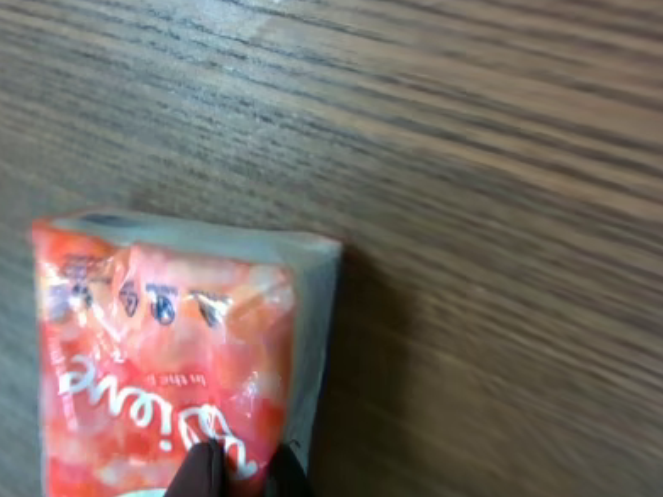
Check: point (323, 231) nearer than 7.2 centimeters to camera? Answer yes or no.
No

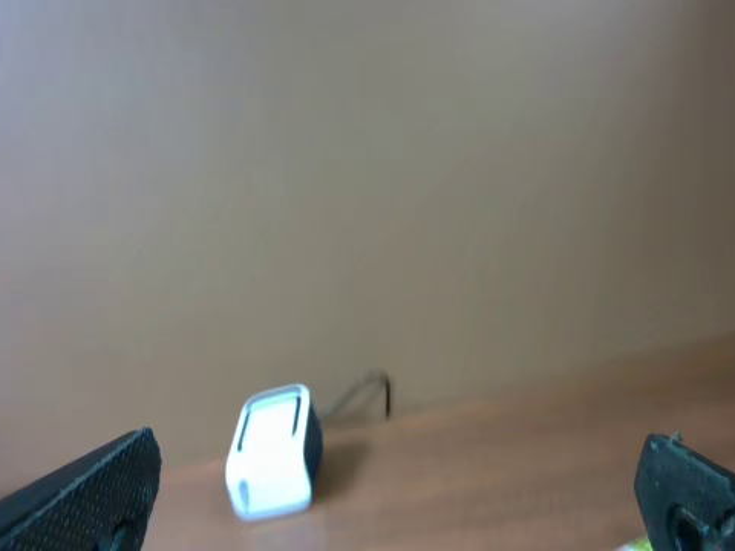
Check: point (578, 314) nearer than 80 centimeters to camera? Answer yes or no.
Yes

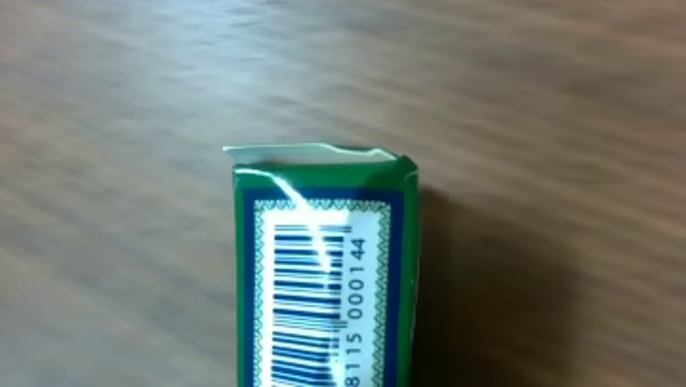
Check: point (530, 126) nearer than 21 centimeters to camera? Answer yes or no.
Yes

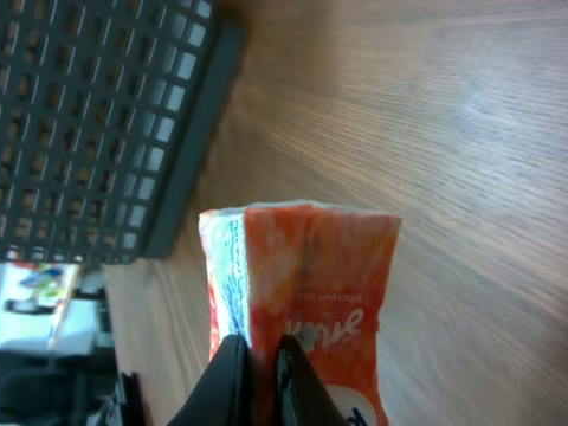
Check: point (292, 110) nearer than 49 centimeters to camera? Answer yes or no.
Yes

